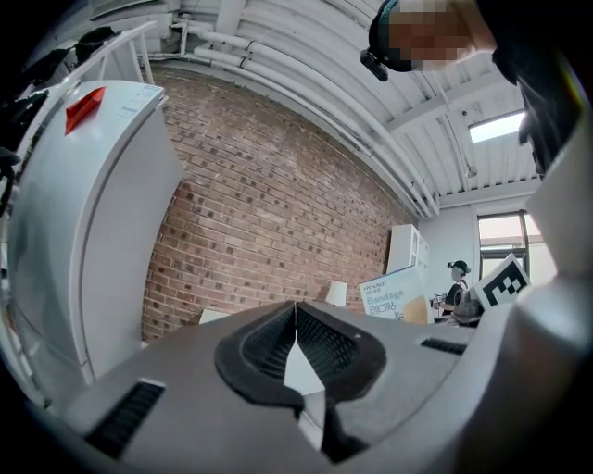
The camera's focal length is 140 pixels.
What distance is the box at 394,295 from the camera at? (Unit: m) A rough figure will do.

0.16

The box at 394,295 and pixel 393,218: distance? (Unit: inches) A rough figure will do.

84

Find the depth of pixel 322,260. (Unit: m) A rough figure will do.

1.15

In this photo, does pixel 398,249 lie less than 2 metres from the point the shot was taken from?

Yes.

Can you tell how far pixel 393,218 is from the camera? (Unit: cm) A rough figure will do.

182

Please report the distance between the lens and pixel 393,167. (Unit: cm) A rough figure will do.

143

